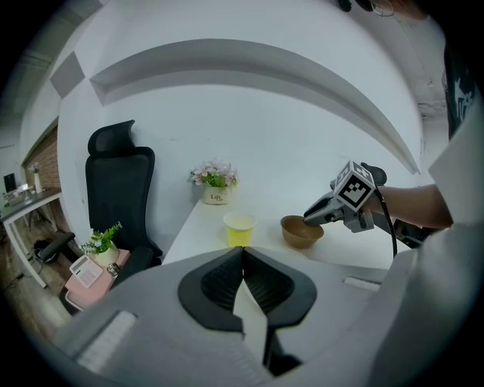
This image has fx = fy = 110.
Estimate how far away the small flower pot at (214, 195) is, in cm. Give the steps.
Physical size ≈ 11.4 cm
Opposite edges: (203, 194), (229, 197)
Size in the image = sqrt((229 - 203)^2 + (197 - 194)^2) = 26 px
Depth = focal length * physical size / size in the image = 110 * 11.4 / 26 = 48.2 cm
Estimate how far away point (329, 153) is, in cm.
58.6
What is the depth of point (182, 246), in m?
0.241
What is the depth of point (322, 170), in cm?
61.4
